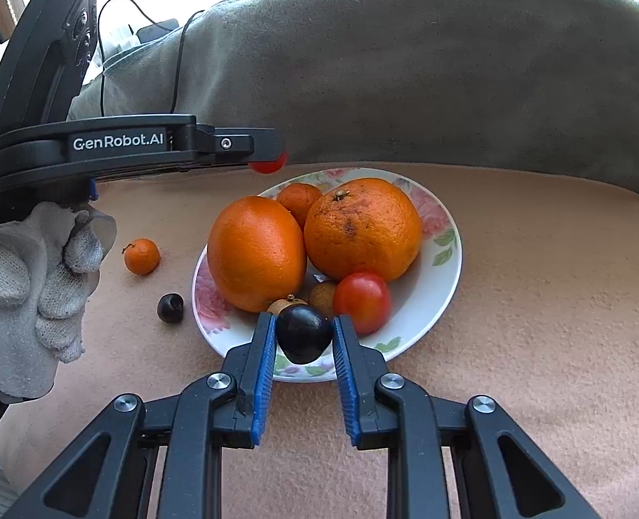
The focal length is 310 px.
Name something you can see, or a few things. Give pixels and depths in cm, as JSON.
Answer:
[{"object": "loose small mandarin", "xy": [141, 256], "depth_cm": 25.7}, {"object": "floral white ceramic plate", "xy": [448, 250], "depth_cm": 17.2}, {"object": "dark purple grape-like fruit", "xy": [304, 334], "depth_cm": 11.5}]

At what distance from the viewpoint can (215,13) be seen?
198 millimetres

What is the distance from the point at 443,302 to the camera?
146 mm

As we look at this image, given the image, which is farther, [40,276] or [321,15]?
[321,15]

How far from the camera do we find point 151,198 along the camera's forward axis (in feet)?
1.234

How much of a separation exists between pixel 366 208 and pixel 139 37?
1.313 ft

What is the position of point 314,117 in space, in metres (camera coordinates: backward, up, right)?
(-0.245, 0.123, -0.003)

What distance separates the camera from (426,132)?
9.04 inches

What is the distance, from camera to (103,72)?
24.9 centimetres

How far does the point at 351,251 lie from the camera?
0.533 ft

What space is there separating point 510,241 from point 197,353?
237mm

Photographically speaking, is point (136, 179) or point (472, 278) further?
point (136, 179)

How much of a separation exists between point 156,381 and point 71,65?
0.677 feet

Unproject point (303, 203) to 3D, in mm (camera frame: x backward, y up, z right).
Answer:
(-213, 39, -11)

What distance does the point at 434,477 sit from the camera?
47 millimetres

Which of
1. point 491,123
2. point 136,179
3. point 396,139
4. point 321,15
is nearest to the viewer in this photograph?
point 321,15

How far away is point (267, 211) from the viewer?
7.13 inches

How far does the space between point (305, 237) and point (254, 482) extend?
14.5cm
